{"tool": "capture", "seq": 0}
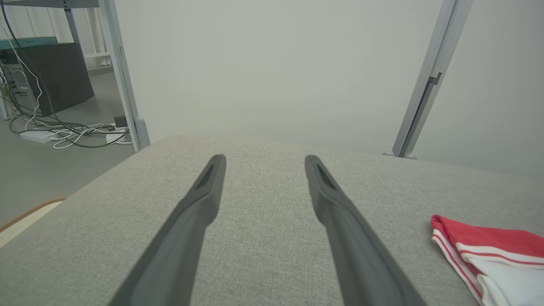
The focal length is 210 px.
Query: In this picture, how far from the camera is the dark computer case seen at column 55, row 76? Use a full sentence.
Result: The range from the camera to the dark computer case seen at column 55, row 76 is 1406 mm.
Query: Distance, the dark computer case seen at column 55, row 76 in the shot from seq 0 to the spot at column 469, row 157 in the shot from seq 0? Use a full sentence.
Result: The straight-line distance between the dark computer case seen at column 55, row 76 in the shot from seq 0 and the spot at column 469, row 157 in the shot from seq 0 is 2361 mm.
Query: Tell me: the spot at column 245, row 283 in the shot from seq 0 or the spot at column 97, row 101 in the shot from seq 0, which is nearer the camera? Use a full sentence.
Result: Of the spot at column 245, row 283 in the shot from seq 0 and the spot at column 97, row 101 in the shot from seq 0, the camera is closer to the spot at column 245, row 283 in the shot from seq 0.
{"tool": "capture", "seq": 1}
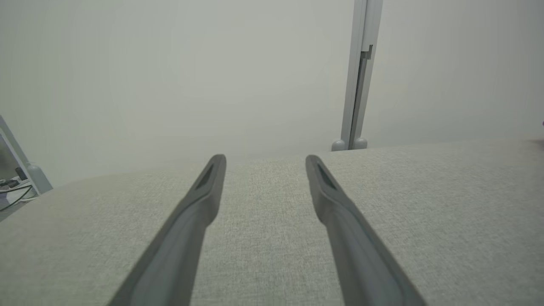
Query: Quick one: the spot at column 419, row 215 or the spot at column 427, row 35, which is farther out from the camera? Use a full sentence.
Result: Of the two, the spot at column 427, row 35 and the spot at column 419, row 215, the farther is the spot at column 427, row 35.
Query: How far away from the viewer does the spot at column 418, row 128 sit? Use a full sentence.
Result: From the lens, the spot at column 418, row 128 is about 653 mm away.
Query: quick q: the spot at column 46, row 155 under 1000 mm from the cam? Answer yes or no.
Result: Yes.
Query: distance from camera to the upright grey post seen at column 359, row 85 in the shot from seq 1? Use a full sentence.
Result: In camera coordinates, the upright grey post seen at column 359, row 85 in the shot from seq 1 has a depth of 590 mm.
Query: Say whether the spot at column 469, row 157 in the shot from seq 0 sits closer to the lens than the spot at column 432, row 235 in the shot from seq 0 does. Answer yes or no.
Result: No.
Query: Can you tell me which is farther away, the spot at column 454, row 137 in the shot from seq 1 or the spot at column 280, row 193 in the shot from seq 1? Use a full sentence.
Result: Comparing the spot at column 280, row 193 in the shot from seq 1 and the spot at column 454, row 137 in the shot from seq 1, the more distant object is the spot at column 454, row 137 in the shot from seq 1.
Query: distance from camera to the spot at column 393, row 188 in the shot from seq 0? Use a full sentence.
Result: The depth of the spot at column 393, row 188 in the shot from seq 0 is 315 mm.
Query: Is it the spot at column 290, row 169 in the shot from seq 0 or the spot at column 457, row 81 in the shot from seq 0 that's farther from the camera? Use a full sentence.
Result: Of the spot at column 290, row 169 in the shot from seq 0 and the spot at column 457, row 81 in the shot from seq 0, the one with the larger depth is the spot at column 457, row 81 in the shot from seq 0.
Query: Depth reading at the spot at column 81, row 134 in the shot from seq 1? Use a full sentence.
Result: The camera is separated from the spot at column 81, row 134 in the shot from seq 1 by 604 mm.
